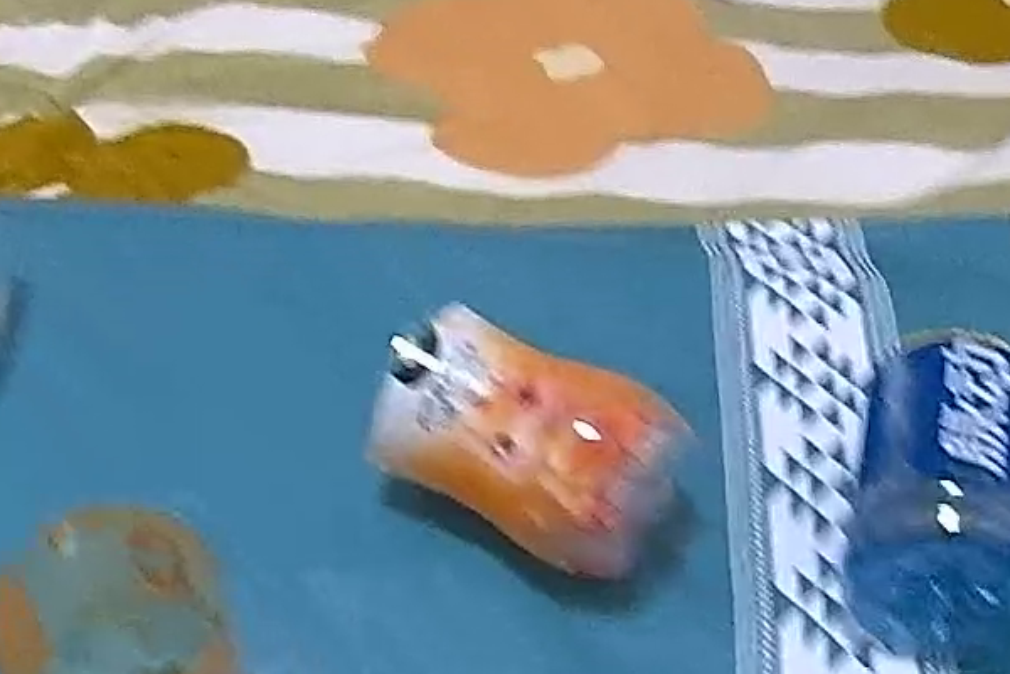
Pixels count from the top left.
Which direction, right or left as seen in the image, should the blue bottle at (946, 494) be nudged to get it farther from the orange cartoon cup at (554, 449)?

right

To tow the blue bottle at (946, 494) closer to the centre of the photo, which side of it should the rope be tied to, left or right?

left

